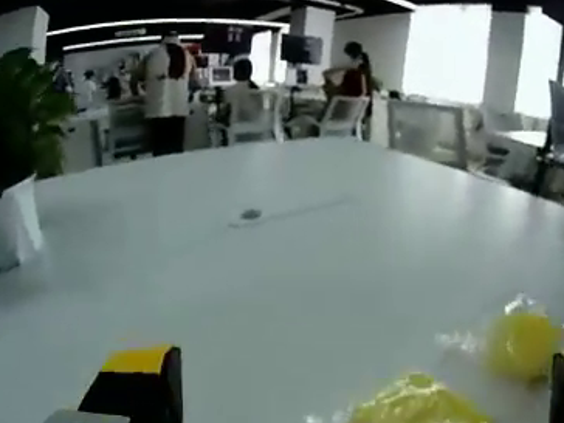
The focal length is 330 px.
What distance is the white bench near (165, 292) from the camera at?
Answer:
The depth is 0.387 m.
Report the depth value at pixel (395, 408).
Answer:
Looks like 0.189 m.
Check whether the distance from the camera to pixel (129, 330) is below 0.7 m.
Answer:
yep
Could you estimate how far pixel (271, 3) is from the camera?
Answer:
About 6.137 m from the camera.
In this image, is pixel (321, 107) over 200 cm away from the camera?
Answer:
yep
